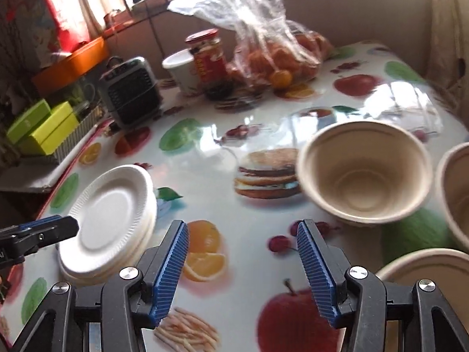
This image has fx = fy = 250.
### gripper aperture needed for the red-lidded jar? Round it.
6 centimetres

